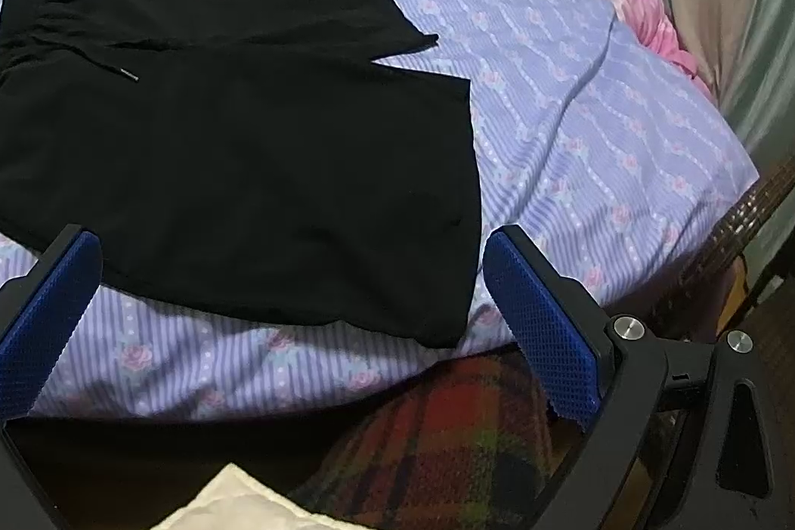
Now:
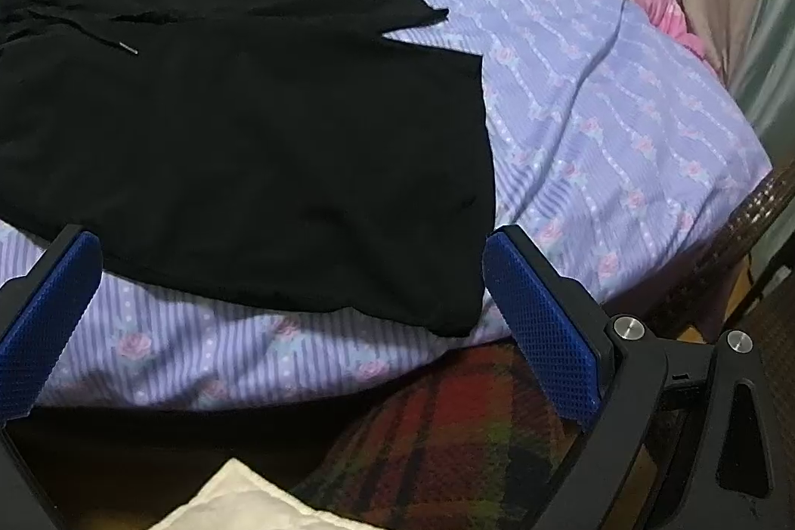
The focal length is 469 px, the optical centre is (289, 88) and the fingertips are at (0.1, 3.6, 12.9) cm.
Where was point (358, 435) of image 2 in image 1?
[352, 443]
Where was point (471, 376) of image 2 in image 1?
[460, 386]
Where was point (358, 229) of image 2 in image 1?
[349, 246]
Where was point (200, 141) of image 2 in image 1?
[198, 163]
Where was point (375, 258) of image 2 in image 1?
[365, 274]
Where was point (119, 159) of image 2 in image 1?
[120, 180]
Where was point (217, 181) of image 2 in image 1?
[214, 201]
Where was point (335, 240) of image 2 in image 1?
[327, 257]
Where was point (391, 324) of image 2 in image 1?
[382, 337]
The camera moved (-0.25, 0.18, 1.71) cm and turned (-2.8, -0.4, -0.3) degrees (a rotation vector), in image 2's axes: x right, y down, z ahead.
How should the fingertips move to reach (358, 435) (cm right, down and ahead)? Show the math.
Same point in image 1: (352, 443)
Lens distortion: too large to triangulate
Depth ≈ 23.4 cm
Right of the camera ≈ 4.3 cm
Down from the camera ≈ 21.9 cm
Offset = (right, down, depth) − fingertips = (4.3, 21.9, 23.4) − (0.1, 3.6, 12.9) = (4.2, 18.3, 10.5) cm
Between the fingers? no
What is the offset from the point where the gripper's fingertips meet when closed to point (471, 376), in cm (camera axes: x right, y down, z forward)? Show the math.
Same point in image 1: (460, 386)
Lens distortion: too large to triangulate
Depth ≈ 23.9 cm
Right of the camera ≈ 11.5 cm
Down from the camera ≈ 18.2 cm
Offset = (right, down, depth) − fingertips = (11.5, 18.2, 23.9) − (0.1, 3.6, 12.9) = (11.4, 14.6, 11.0) cm
Between the fingers? no
